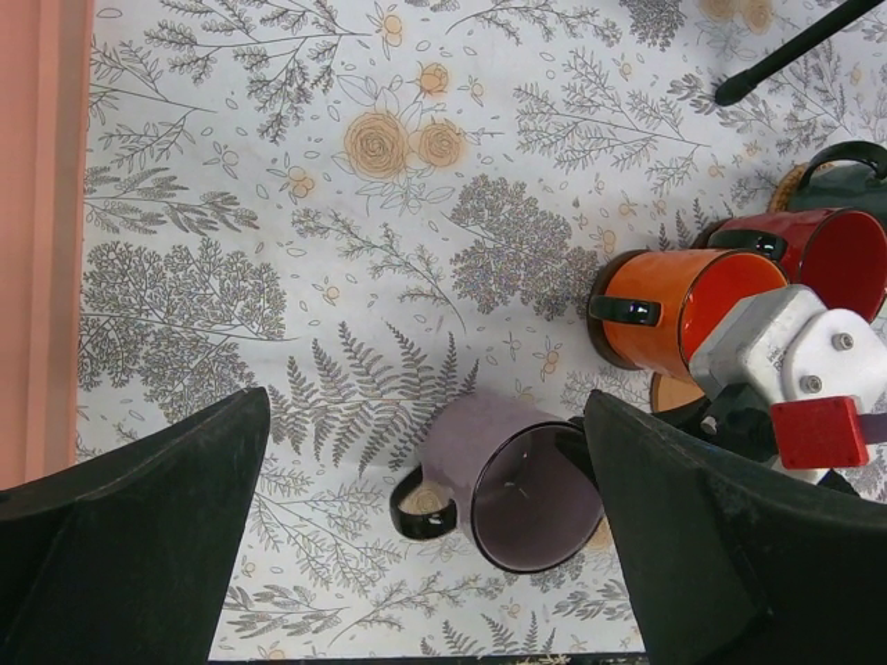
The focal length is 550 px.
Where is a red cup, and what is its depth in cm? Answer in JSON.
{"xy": [829, 250], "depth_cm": 38.6}
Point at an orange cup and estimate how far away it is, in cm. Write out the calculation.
Location: (663, 301)
Edges: (687, 251), (687, 380)
Span in the image = 380 - 251 = 129 px
Physical span ≈ 7.9 cm
Depth = focal length × physical span / span in the image = 550 × 7.9 / 129 = 33.7 cm
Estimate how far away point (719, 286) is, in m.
0.37
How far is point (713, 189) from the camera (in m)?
0.42
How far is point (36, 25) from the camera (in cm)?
25.1
